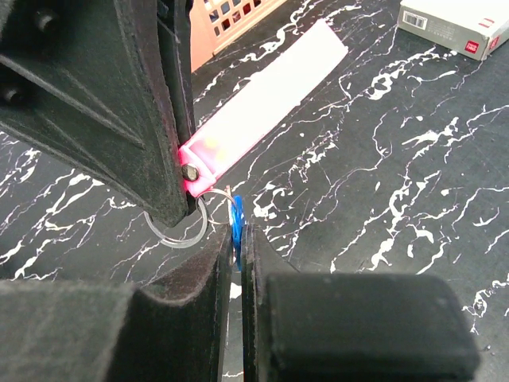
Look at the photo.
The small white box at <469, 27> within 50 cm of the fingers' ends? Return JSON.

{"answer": true}

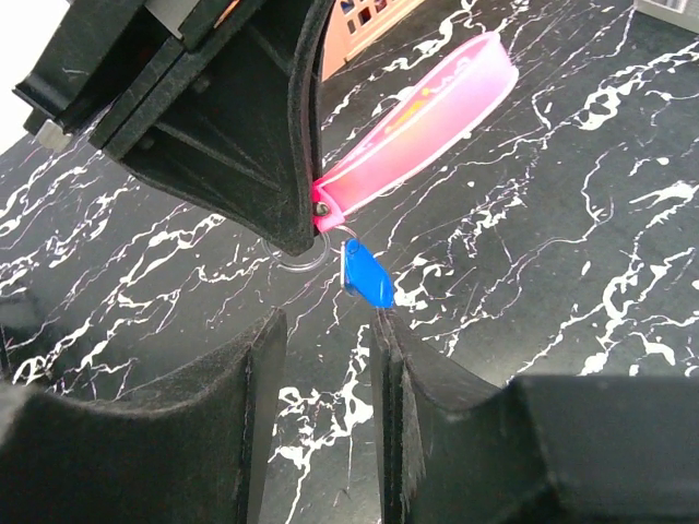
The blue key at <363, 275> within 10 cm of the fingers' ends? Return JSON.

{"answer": true}

